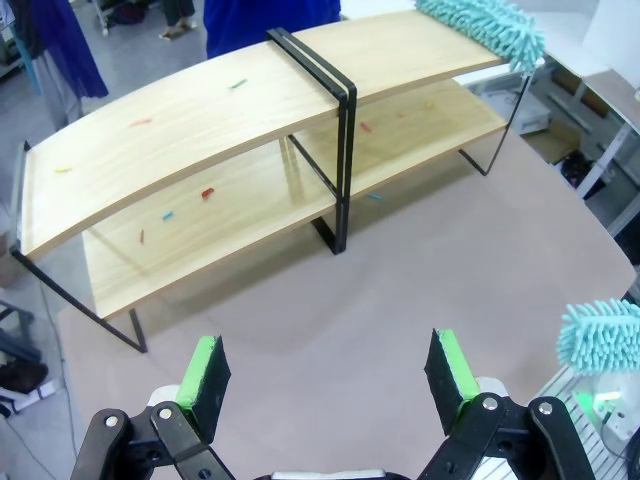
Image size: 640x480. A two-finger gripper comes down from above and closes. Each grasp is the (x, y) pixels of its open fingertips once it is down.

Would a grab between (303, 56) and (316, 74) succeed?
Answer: No

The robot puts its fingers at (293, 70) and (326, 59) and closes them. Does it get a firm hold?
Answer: Yes

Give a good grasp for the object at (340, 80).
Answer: [[285, 71], [333, 59]]

